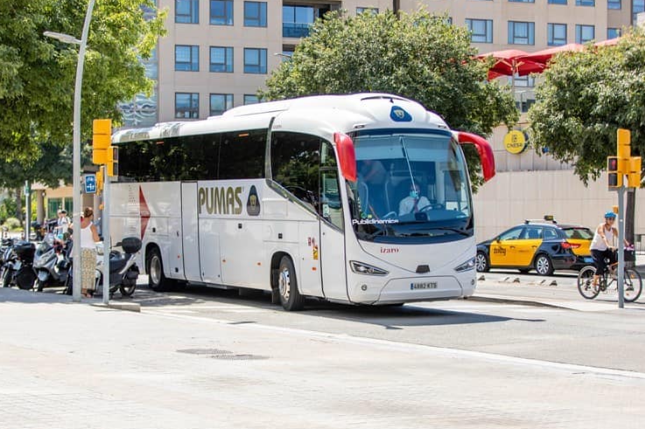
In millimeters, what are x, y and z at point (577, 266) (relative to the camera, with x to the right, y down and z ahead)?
(7546, 1530, 31243)

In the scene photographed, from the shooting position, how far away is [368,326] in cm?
1725

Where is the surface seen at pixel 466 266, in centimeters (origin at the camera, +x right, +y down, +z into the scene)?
(251, 91, 1829)

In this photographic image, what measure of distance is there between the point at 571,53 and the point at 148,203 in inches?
666

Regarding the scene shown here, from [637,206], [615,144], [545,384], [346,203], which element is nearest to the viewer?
[545,384]

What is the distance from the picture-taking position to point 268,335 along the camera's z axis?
15347 mm

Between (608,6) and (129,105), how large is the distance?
120 ft

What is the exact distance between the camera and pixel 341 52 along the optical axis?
128 ft

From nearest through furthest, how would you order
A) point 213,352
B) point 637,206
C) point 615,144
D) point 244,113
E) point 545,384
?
point 545,384
point 213,352
point 244,113
point 615,144
point 637,206

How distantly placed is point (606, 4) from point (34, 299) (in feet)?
213

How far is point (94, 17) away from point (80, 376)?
17.0 metres

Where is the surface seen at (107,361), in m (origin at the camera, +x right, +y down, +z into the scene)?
(-2.44, 1.67, 11.95)

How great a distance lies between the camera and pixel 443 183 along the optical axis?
18.1 meters

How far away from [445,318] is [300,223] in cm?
308

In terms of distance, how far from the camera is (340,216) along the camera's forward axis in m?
17.8

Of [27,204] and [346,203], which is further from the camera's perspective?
[27,204]

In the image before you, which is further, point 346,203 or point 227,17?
point 227,17

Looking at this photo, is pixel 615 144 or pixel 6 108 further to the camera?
pixel 615 144

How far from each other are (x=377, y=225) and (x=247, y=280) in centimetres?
438

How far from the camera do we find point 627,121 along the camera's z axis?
1268 inches

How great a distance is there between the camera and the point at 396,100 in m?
18.9

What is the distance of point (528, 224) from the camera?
109 feet

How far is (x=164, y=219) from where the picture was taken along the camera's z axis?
79.1 feet
